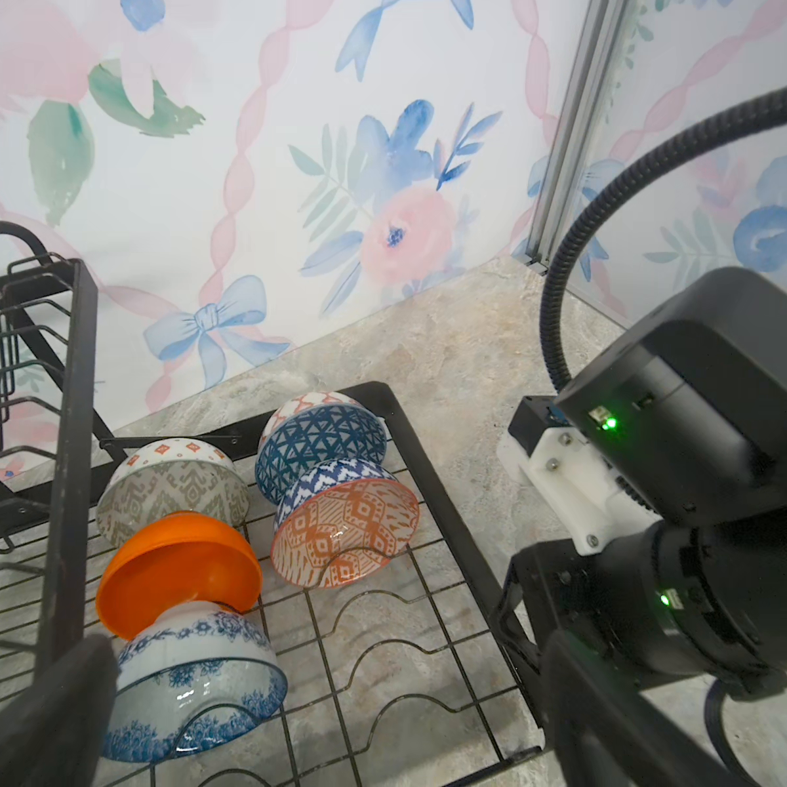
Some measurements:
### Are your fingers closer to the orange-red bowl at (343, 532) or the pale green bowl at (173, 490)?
The hand is nearer to either the orange-red bowl at (343, 532) or the pale green bowl at (173, 490), and that one is the orange-red bowl.

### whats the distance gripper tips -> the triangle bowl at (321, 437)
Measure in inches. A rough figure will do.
Distance from the claw tips to the triangle bowl at (321, 437) is estimated at 9 inches.

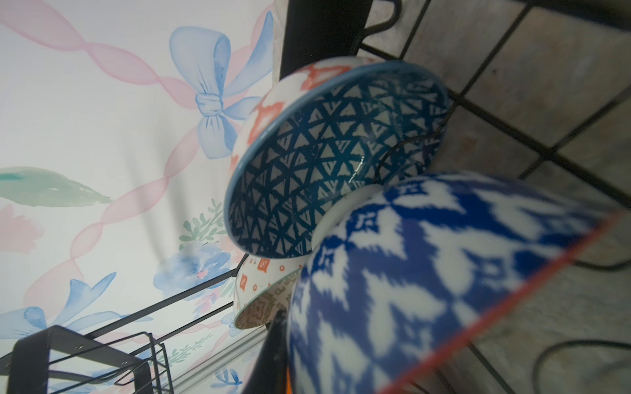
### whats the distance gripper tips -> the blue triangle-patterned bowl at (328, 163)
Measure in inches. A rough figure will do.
Distance from the claw tips to the blue triangle-patterned bowl at (328, 163) is estimated at 3 inches.

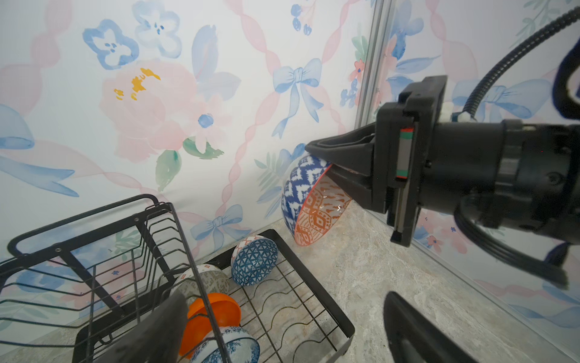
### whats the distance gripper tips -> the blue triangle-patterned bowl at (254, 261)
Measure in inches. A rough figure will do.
Distance from the claw tips to the blue triangle-patterned bowl is estimated at 15 inches.

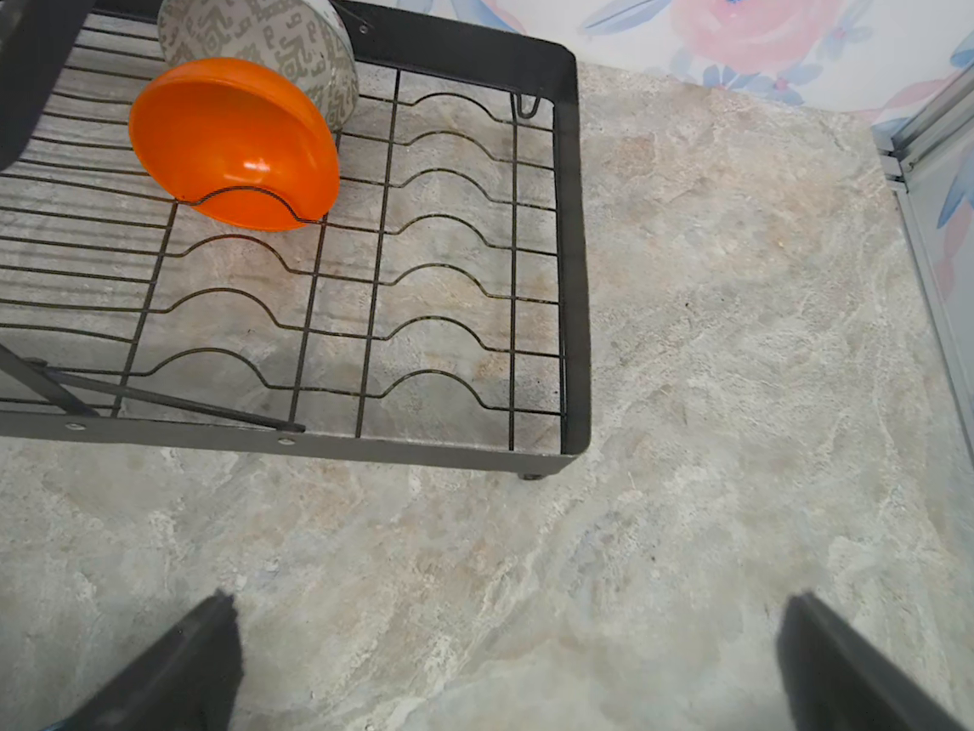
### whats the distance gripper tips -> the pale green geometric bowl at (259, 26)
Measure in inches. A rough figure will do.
Distance from the claw tips to the pale green geometric bowl at (259, 26) is estimated at 13 inches.

